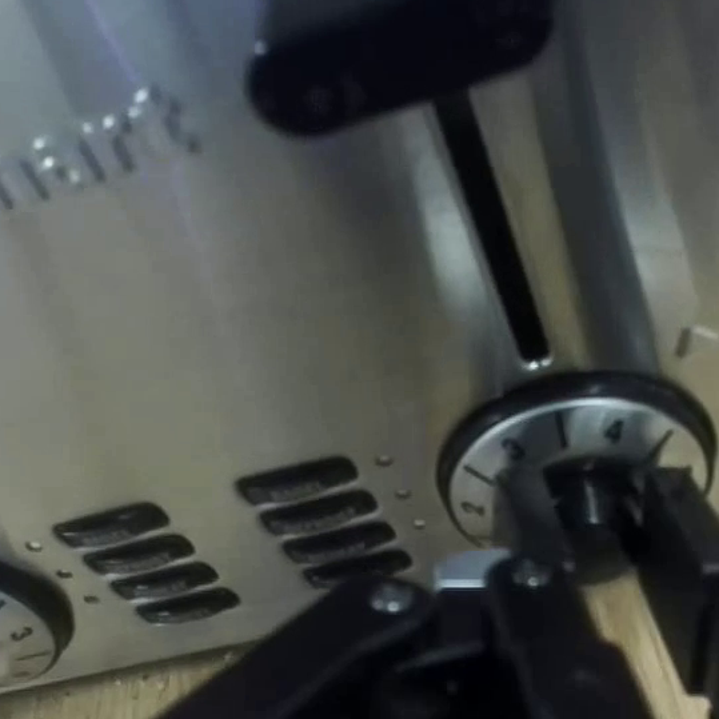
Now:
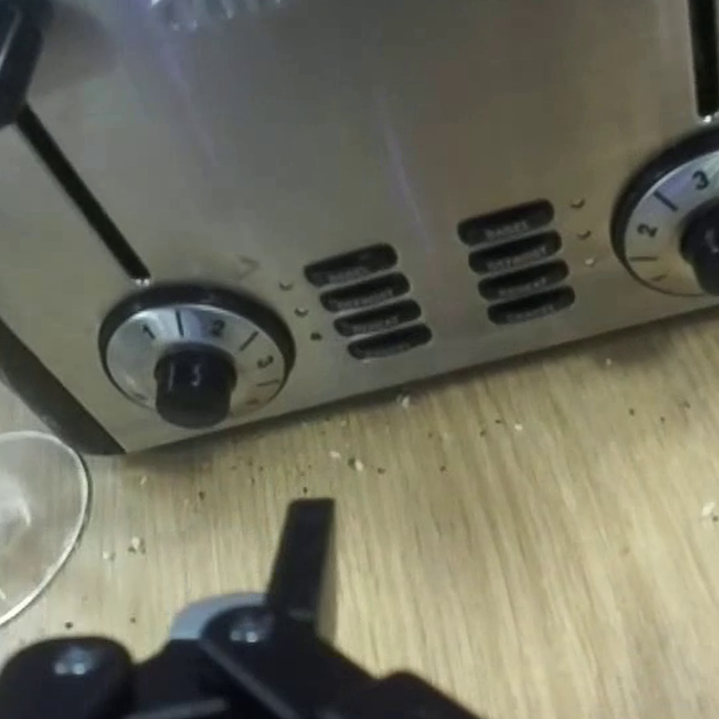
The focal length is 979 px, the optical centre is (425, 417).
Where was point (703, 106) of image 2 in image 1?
[526, 350]
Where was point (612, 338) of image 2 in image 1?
hidden
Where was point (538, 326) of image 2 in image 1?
hidden
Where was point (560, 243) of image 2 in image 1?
[375, 503]
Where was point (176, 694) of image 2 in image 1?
on the gripper
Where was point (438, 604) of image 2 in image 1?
out of view
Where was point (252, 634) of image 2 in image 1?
on the gripper
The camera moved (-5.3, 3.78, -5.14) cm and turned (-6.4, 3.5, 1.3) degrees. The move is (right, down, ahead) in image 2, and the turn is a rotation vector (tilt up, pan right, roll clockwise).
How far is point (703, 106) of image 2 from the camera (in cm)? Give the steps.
Match in image 1: (526, 350)
Lens distortion: small
With the camera's turn undone = (526, 350) rotated by (6.4, -3.5, -1.3) degrees = (464, 238)
Shift in x = 464 − 703 = -239 px
Pixels from centre = 464 − 425 = 39 px
Depth = (focal length × move right − pixels from centre × move ahead) / shift = (979 × (-5.3) − 39 × (-5.14)) / (-239) = (-5188.7 − (-200.46)) / (-239) = -4988.24 / (-239) = 20.9 cm
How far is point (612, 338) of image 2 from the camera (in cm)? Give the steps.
Match in image 1: hidden, so can't triangulate
Depth ≈ 28.5 cm
